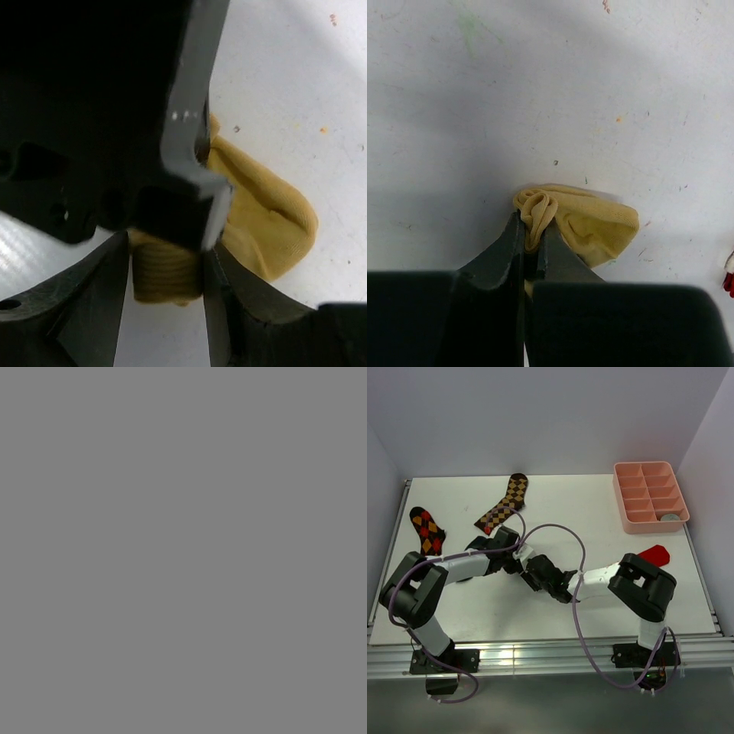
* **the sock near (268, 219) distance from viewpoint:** 15 centimeters
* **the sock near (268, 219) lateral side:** Right
